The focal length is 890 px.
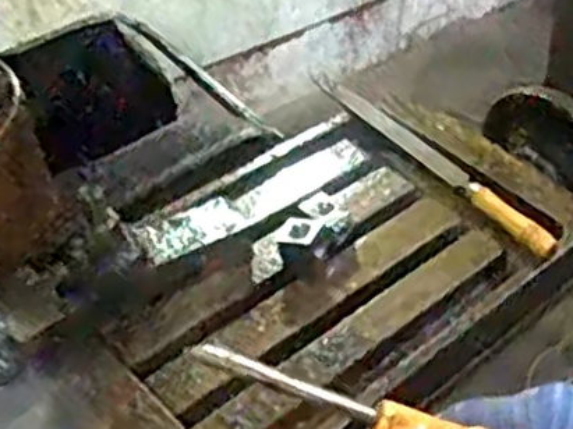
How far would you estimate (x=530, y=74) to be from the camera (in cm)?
243.0

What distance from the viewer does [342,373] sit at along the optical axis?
0.577 m

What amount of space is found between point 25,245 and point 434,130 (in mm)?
336

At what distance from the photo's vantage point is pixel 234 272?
61.7 cm

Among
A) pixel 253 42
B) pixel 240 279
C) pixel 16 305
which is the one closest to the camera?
pixel 16 305

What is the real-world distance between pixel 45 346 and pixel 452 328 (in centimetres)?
25.4

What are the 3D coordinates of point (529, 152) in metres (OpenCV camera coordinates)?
(0.217, -0.056, 0.774)

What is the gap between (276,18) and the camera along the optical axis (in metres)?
2.076

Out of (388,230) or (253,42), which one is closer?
(388,230)

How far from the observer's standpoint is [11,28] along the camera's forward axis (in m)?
1.726

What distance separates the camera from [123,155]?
0.696 m

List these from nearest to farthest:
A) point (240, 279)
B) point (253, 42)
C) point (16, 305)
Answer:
point (16, 305) → point (240, 279) → point (253, 42)

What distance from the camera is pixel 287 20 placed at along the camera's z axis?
6.931 ft

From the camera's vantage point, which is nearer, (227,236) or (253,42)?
(227,236)

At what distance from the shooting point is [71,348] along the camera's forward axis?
574 millimetres

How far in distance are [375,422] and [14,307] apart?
0.279 metres

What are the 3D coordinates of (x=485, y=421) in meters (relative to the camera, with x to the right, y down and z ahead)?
(0.093, 0.096, 0.410)

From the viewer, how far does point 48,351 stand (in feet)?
1.871

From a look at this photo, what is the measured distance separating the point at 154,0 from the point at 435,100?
90.3 cm

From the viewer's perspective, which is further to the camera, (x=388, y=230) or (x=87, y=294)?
(x=388, y=230)

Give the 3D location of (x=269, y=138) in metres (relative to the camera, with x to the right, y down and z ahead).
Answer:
(-0.011, -0.063, 0.750)

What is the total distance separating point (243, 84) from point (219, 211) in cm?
151.1

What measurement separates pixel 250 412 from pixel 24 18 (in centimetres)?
135.3
